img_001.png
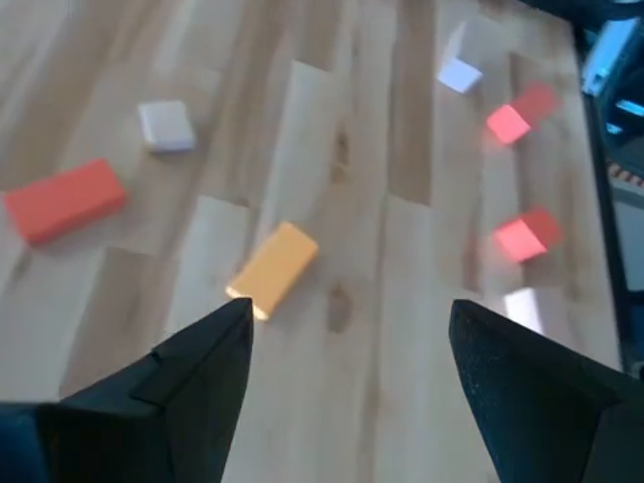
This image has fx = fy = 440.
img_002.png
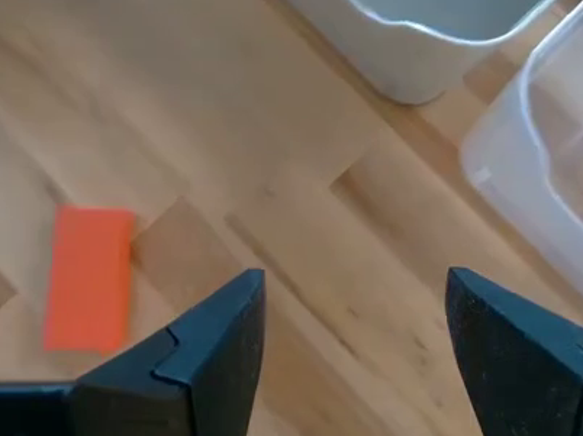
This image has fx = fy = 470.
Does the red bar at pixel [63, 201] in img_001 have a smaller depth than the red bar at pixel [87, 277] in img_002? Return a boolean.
False
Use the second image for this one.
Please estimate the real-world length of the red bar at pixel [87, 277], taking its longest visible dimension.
6.0 centimetres.
